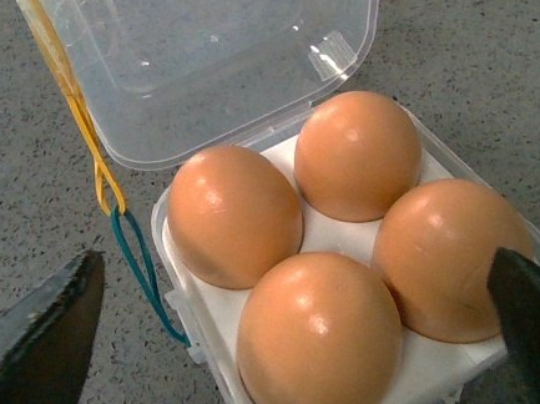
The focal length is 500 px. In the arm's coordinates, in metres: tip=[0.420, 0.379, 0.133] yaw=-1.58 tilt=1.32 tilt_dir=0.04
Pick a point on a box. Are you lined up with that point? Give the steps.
Box: at (413, 395)
Spot straight below the gripper: (291, 302)
Gap right in the image ≈ 0.027 m
Gap up in the image ≈ -0.011 m
Image right, in the arm's axes = (cos(yaw), sin(yaw)) = (cos(-1.58), sin(-1.58)) = (-0.009, -1.000)
Image up, in the arm's axes = (-sin(yaw), cos(yaw)) = (1.000, -0.009)
Move = gap right · image right + gap up · image up = 0.027 · (-0.009, -1.000) + (-0.011) · (1.000, -0.009) = (-0.011, -0.027) m
Goal = tip + move = (0.420, 0.379) + (-0.011, -0.027) = (0.409, 0.352) m
Length of the move = √((-0.011)² + (-0.027)²) = 0.029 m
Lined up (within 0.02 m)? 0.029 ≥ 0.02, so no
